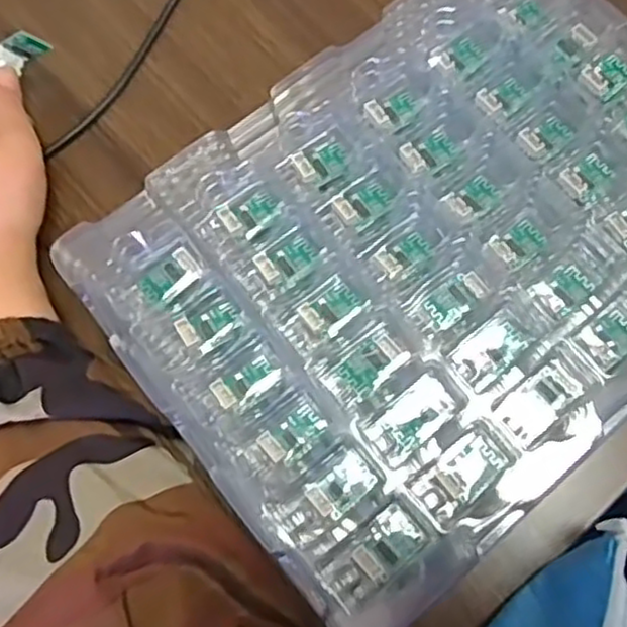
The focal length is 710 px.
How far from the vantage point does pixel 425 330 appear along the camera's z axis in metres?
0.311

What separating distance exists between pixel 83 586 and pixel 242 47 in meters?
0.287

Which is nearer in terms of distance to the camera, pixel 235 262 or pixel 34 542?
pixel 34 542

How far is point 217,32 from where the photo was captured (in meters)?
0.410

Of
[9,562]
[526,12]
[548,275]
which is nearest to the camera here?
[9,562]

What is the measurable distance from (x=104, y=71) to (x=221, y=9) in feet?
0.247

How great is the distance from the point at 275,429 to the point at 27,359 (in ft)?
0.335

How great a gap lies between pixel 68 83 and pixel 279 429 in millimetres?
239

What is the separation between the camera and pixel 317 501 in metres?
0.288

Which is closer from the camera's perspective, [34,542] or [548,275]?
[34,542]

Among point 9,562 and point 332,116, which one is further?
point 332,116

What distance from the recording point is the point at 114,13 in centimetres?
41.9

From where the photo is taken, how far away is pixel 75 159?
1.299 feet

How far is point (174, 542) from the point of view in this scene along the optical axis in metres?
0.284

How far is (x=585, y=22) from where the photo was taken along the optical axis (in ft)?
1.097

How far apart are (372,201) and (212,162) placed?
7.5 cm

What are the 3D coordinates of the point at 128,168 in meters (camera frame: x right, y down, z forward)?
(-0.096, -0.079, 0.392)

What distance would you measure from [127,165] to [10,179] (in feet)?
0.212

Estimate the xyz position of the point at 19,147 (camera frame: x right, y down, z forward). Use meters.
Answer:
(-0.136, -0.079, 0.352)

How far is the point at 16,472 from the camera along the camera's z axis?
11.43 inches

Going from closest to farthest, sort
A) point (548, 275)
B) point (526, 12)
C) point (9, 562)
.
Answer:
point (9, 562) < point (548, 275) < point (526, 12)

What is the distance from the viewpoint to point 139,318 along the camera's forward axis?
31.1cm

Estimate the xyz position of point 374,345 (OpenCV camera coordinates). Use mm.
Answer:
(28, 14, 310)
